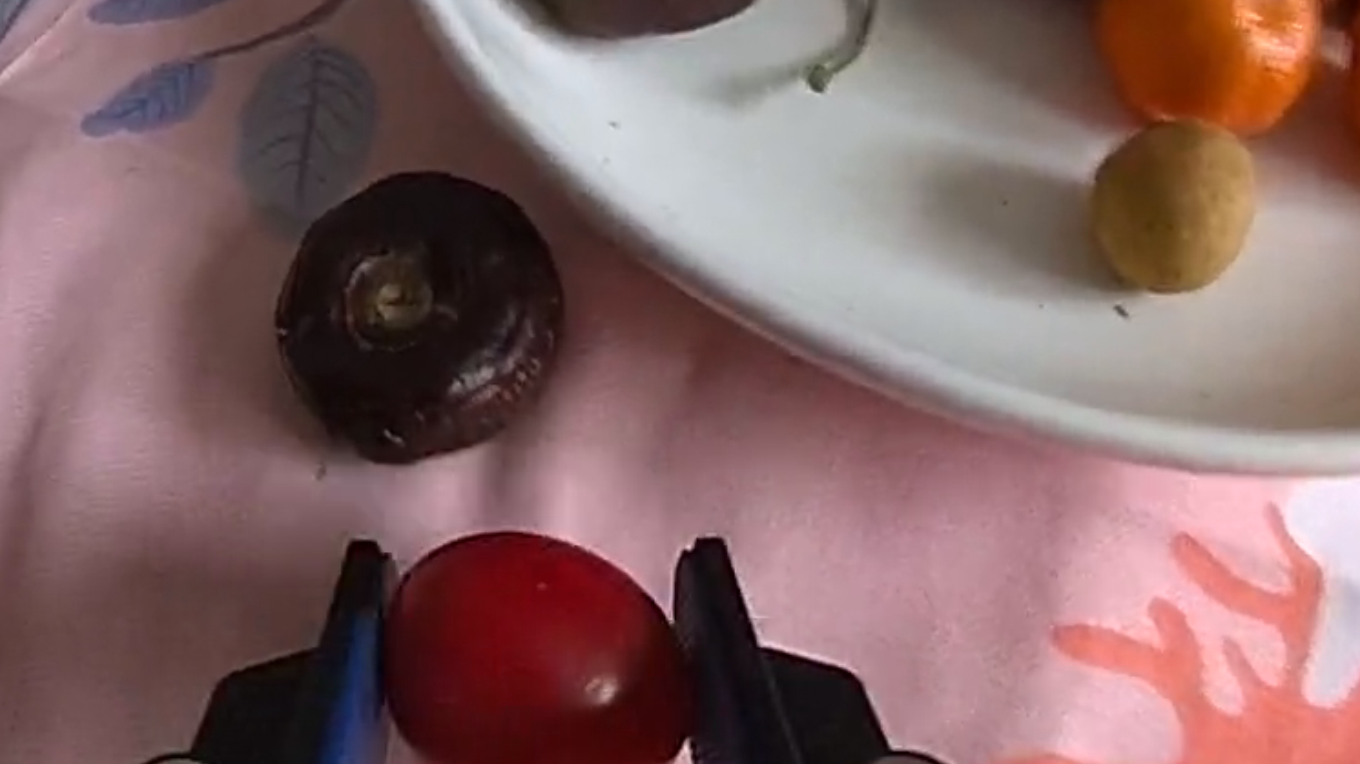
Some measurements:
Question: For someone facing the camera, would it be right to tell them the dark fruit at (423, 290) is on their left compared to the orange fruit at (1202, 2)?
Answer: No

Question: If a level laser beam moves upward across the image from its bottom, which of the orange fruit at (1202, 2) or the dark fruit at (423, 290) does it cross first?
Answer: The dark fruit

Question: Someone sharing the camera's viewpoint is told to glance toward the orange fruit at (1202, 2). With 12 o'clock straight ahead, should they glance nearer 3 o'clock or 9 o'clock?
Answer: 3 o'clock

